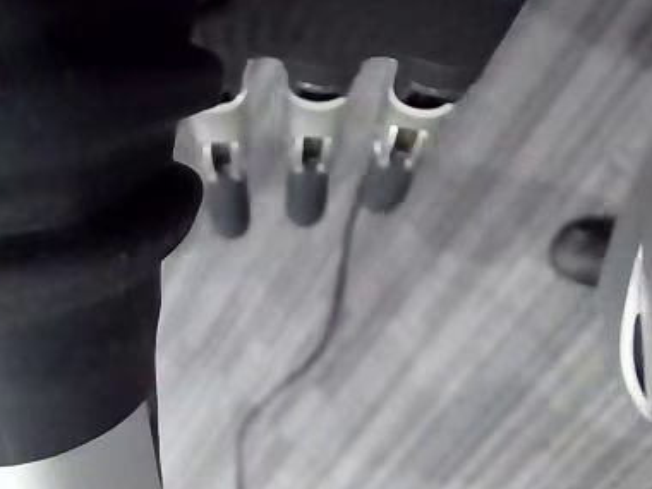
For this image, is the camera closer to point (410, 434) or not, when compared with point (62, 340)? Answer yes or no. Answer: No
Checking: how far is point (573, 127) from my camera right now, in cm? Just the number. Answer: 57.4
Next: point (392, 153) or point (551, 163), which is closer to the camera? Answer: point (392, 153)
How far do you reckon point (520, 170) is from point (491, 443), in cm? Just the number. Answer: 31.2
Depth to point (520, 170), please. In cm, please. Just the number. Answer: 59.6
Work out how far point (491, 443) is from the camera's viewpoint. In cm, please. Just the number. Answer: 57.8
